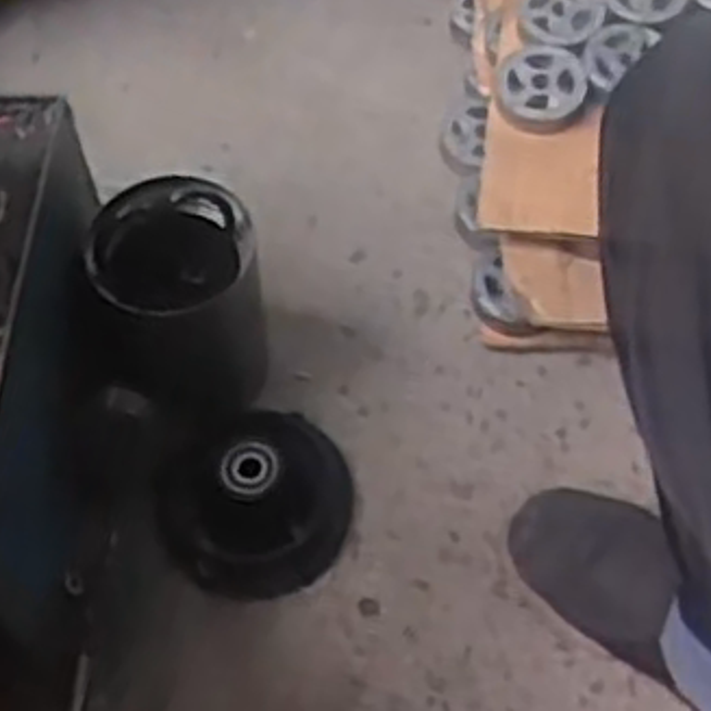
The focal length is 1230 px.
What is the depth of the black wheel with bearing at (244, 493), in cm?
91.4
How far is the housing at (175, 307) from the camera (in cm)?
91.9
